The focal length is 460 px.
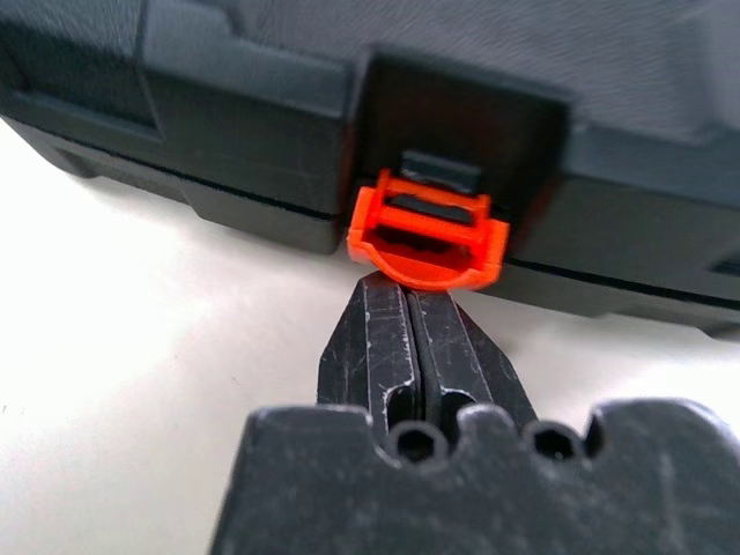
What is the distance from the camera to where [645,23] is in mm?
73

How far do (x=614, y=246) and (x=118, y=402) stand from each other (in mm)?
109

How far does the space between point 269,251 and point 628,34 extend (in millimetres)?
87

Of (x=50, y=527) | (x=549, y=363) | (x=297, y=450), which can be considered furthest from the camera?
(x=549, y=363)

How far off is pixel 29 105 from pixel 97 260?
43 mm

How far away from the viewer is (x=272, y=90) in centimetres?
6.6

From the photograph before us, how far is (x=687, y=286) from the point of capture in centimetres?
8.8

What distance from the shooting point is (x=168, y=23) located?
0.066m

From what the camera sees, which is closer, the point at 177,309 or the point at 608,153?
the point at 608,153

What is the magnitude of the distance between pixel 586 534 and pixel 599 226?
2.03 inches

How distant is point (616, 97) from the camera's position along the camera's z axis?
0.069 m

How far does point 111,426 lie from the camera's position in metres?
0.103

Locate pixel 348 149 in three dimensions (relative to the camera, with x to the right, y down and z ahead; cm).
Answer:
(-0.3, -2.1, 7.7)

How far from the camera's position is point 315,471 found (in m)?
0.046

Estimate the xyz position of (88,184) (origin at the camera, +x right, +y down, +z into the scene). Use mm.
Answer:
(-76, -25, 124)

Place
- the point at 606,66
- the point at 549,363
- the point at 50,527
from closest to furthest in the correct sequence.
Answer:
the point at 606,66
the point at 50,527
the point at 549,363

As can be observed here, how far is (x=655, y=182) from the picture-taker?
0.067m

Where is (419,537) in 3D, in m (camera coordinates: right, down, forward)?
(0.005, 0.024, 0.041)

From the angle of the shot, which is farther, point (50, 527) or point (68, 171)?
point (68, 171)

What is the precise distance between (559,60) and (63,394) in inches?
4.77

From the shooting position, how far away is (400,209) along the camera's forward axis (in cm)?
7.9

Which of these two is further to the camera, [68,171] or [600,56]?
[68,171]

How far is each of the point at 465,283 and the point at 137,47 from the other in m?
0.063
